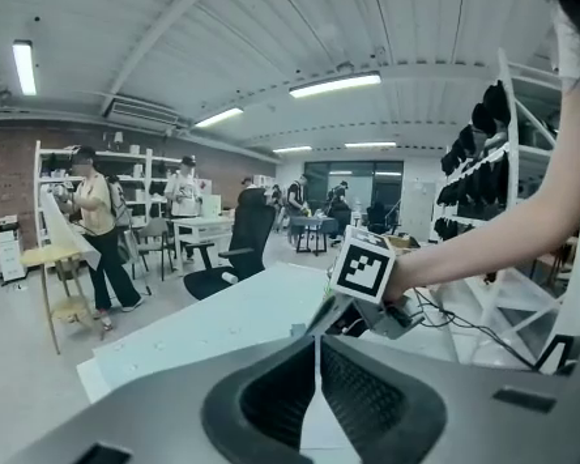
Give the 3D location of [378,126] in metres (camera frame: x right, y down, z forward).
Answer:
(1.814, -2.267, 3.626)

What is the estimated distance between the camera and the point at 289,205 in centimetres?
394.0

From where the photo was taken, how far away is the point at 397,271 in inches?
9.03

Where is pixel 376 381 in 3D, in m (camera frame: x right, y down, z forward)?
(0.031, 0.055, 0.058)

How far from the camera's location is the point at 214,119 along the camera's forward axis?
3401 mm

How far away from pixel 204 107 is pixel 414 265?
458.9cm

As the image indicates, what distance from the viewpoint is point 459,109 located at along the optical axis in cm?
234.5

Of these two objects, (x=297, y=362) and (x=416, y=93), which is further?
(x=416, y=93)

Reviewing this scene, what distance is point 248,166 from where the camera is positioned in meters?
5.373

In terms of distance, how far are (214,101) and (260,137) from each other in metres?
1.789

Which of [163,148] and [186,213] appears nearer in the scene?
[186,213]

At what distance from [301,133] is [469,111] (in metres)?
3.630

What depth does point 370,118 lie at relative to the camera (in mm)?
3487

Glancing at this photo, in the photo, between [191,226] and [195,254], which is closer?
[191,226]

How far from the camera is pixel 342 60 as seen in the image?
2.025 m

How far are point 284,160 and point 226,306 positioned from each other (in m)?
5.092

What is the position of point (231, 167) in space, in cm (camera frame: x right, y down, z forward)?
(-164.3, -178.7, 535.8)

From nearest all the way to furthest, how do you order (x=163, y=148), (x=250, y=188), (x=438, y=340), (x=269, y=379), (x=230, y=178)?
(x=269, y=379) → (x=438, y=340) → (x=250, y=188) → (x=163, y=148) → (x=230, y=178)

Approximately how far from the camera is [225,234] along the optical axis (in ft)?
8.695

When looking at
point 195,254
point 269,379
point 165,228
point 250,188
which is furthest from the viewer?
point 195,254

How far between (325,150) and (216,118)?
2.719 m

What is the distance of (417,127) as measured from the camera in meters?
3.350

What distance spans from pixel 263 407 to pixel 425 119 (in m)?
4.596
